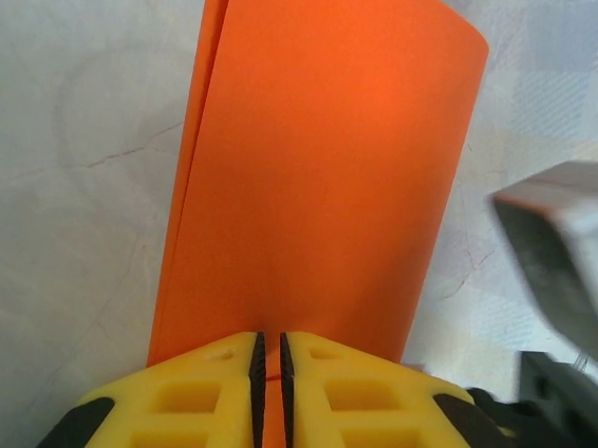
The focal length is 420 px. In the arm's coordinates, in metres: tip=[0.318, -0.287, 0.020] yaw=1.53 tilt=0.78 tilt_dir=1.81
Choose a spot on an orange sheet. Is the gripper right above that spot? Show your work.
Orange sheet: at (335, 84)
Going straight down, the gripper lands at: (265, 349)
Offset right in the picture: about 0.020 m
Offset up in the picture: about 0.059 m
Picture right, in the arm's axes = (cos(yaw), sin(yaw)) = (cos(1.53), sin(1.53)) = (0.041, 0.999)
Picture up, in the arm's axes = (-sin(yaw), cos(yaw)) = (-0.999, 0.041)
Move = offset right * picture right + offset up * picture up = 0.020 * (0.041, 0.999) + 0.059 * (-0.999, 0.041) = (-0.058, 0.022) m
Target = tip + move = (0.318, -0.287) + (-0.058, 0.022) = (0.260, -0.265) m
Length of the move = sqrt((-0.058)^2 + 0.022^2) = 0.062 m
Lined up (within 0.02 m)? 0.062 >= 0.02, so no
